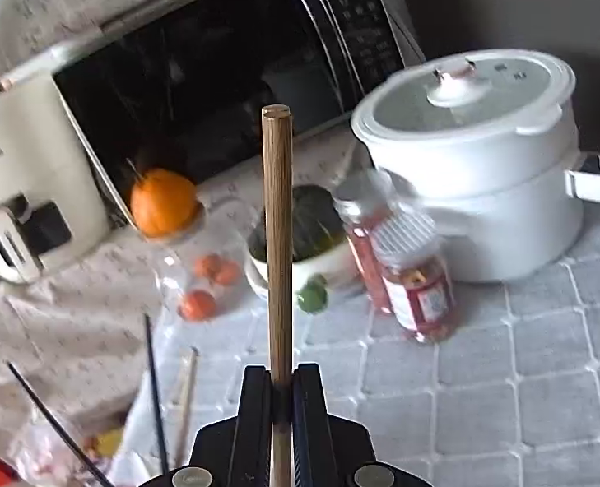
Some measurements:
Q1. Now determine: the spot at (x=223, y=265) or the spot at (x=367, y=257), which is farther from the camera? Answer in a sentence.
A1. The more distant is the spot at (x=223, y=265).

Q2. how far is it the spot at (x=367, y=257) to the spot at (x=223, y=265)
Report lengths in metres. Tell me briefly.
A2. Looks like 0.254 meters.

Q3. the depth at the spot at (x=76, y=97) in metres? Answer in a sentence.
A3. I'd estimate 0.584 meters.

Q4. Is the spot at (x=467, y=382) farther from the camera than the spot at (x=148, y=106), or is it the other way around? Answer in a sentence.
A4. The farther one is the spot at (x=148, y=106).

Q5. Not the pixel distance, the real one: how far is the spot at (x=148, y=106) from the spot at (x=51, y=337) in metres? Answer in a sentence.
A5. That's roughly 0.411 meters.

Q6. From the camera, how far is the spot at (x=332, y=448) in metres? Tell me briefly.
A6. Roughly 0.088 meters from the viewpoint.

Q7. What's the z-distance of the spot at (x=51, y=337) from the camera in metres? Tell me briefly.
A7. About 0.747 meters.

